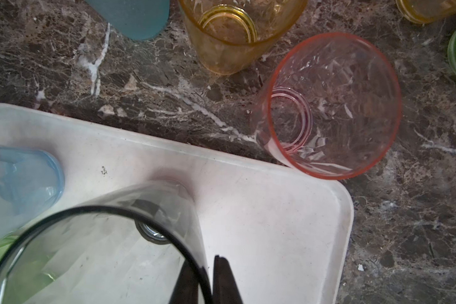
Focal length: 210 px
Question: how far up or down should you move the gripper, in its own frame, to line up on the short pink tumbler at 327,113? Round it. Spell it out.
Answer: up: two centimetres

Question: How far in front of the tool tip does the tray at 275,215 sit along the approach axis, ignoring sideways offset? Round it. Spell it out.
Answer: ten centimetres

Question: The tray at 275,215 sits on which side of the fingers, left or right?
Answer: right

